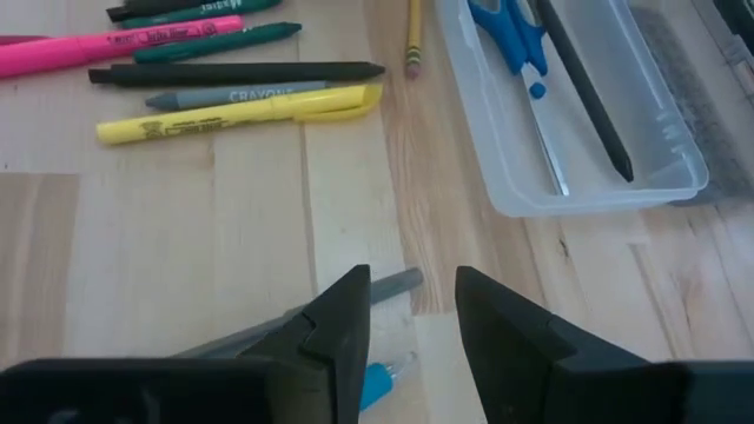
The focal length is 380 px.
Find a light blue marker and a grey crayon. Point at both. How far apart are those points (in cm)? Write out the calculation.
Light blue marker: pixel (379, 383), depth ≈ 15.7 cm
Grey crayon: pixel (389, 284), depth ≈ 18.0 cm
Offset across the image ≈ 3.7 cm
Depth offset = 18.0 − 15.7 = 2.3 cm
Straight-line distance = √(offset across the image² + depth offset²) = √(3.7² + 2.3²) = 4.4 cm
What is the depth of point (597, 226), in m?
0.238
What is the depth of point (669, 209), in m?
0.265
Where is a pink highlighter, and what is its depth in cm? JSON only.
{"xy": [112, 50], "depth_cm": 17.8}
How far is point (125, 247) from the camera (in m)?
0.155
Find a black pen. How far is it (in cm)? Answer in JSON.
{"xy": [583, 88], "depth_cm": 25.6}
